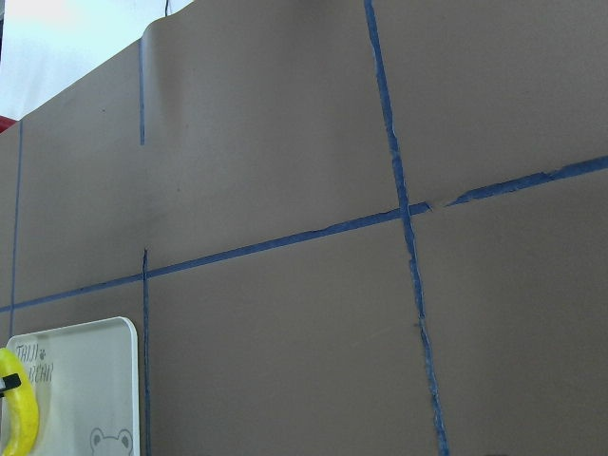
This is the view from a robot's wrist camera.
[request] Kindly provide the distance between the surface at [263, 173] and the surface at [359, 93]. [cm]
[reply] About 15.0 centimetres apart.
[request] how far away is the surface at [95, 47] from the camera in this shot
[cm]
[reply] The depth is 97.6 centimetres.
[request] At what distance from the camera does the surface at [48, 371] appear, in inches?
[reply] Approximately 29.2 inches.
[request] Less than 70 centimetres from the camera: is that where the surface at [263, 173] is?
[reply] Yes
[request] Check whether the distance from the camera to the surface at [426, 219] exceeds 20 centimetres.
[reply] Yes
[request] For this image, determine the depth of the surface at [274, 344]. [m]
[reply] Maybe 0.499 metres.
